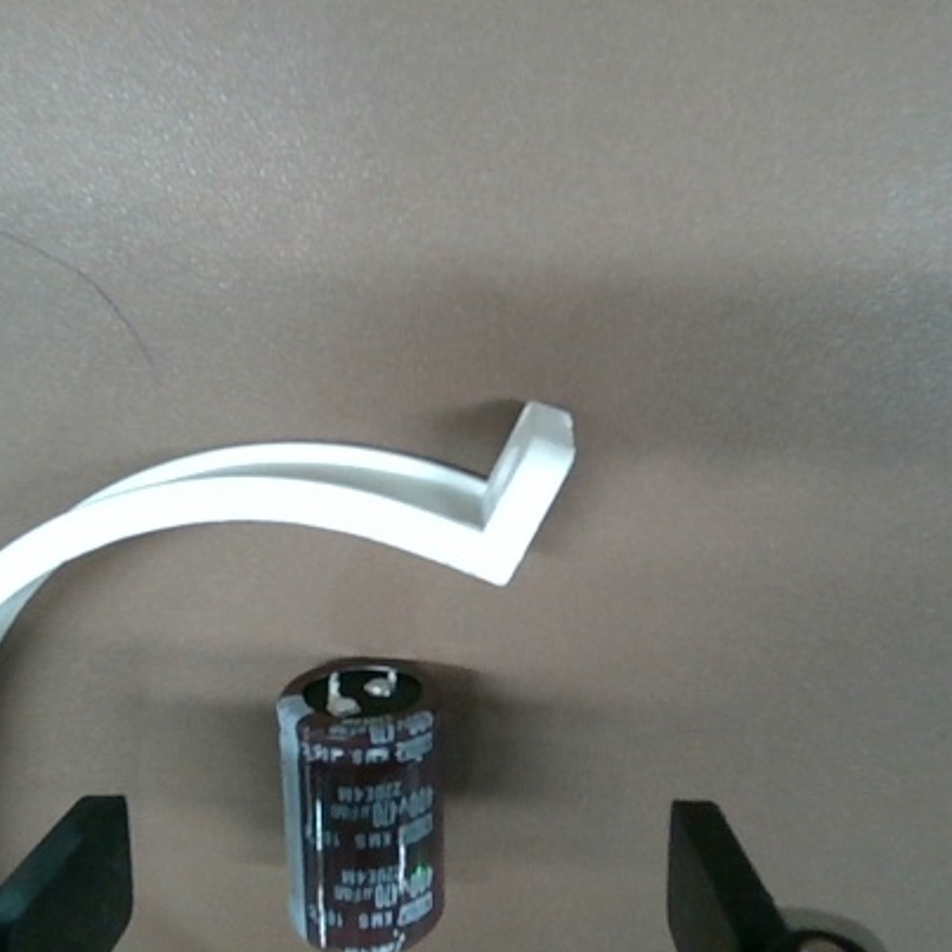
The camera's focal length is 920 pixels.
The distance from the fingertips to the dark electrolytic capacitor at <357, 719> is 2.8 centimeters.
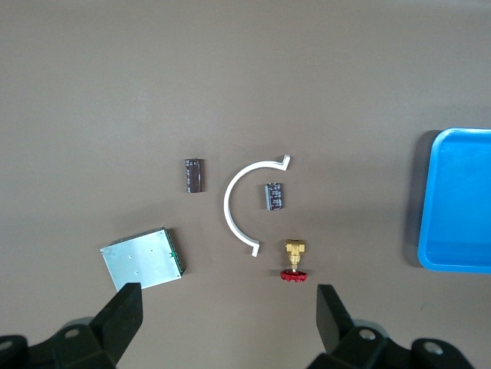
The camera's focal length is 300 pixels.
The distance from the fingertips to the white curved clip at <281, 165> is 39.0 centimeters.
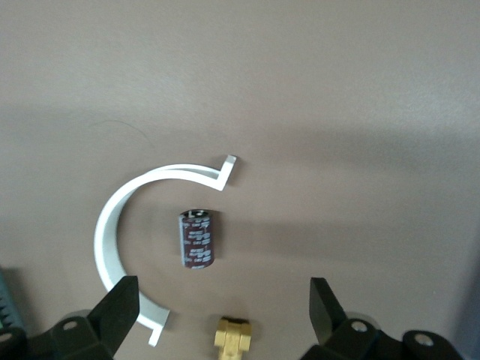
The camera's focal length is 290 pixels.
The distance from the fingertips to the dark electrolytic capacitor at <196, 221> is 9.2 centimeters.
